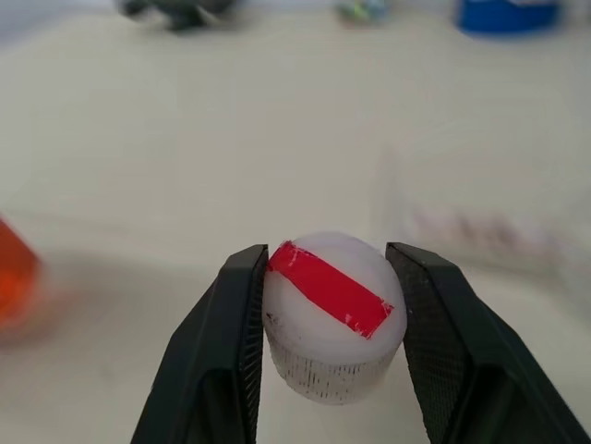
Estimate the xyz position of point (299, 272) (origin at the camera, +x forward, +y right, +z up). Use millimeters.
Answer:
(80, 2, -11)

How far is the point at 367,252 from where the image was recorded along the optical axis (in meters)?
0.09

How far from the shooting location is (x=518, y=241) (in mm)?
210

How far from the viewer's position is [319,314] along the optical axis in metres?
0.08

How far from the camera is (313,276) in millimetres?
79

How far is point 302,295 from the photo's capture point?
0.08m

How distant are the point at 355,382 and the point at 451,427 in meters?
0.02

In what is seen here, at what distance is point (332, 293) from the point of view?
0.08 meters

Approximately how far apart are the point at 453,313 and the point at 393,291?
0.02 m

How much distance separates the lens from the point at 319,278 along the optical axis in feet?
0.26

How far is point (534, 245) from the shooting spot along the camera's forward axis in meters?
0.21

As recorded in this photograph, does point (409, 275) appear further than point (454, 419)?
Yes

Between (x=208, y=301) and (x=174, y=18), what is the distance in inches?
24.93

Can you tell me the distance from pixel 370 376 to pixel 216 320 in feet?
0.13

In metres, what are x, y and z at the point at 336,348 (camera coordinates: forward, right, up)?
(0.074, 0.009, -0.026)

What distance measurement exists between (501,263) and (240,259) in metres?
0.17

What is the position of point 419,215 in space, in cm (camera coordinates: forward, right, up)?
(23.4, 8.3, 0.4)

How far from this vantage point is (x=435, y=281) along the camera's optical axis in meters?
0.07
